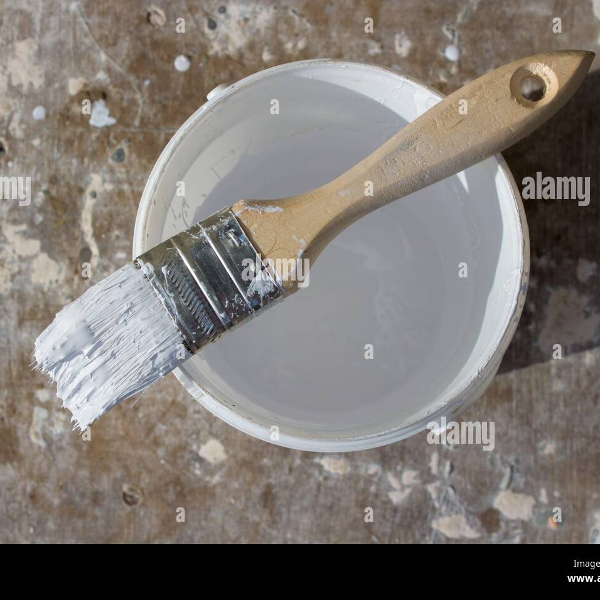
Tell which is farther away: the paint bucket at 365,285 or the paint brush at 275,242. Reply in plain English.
Between the paint bucket at 365,285 and the paint brush at 275,242, the one lying at greater depth is the paint bucket.
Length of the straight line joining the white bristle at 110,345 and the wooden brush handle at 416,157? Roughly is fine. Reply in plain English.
The Euclidean distance from the white bristle at 110,345 to the wooden brush handle at 416,157 measures 13 cm.
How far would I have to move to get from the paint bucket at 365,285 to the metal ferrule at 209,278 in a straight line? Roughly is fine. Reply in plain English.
A straight line from the paint bucket at 365,285 to the metal ferrule at 209,278 would be 10 cm long.
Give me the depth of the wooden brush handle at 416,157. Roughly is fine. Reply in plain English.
The camera's distance to the wooden brush handle at 416,157 comes out to 33 cm.
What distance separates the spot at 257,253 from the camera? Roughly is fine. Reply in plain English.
Measured from the camera, the spot at 257,253 is 33 cm away.
